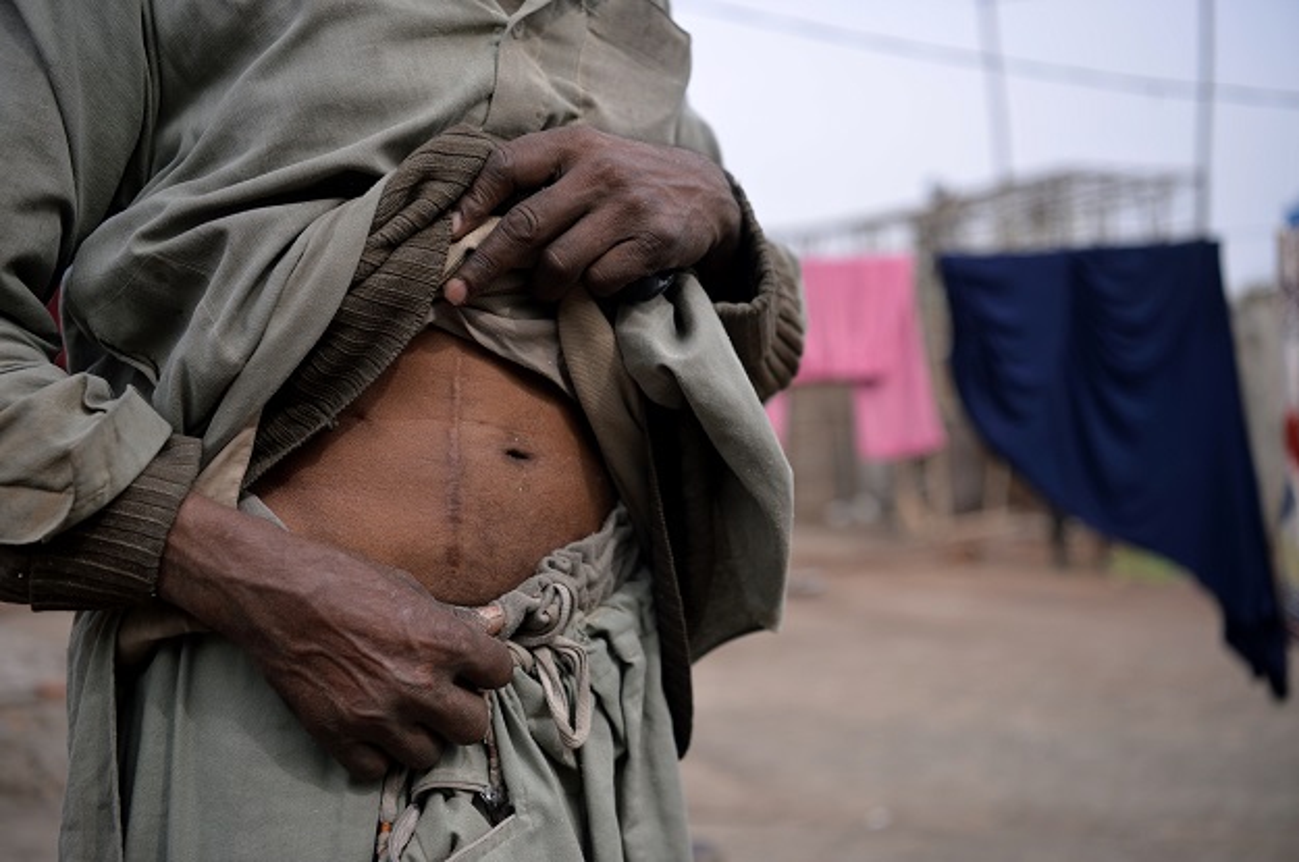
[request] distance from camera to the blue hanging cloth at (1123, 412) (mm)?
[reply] 4268
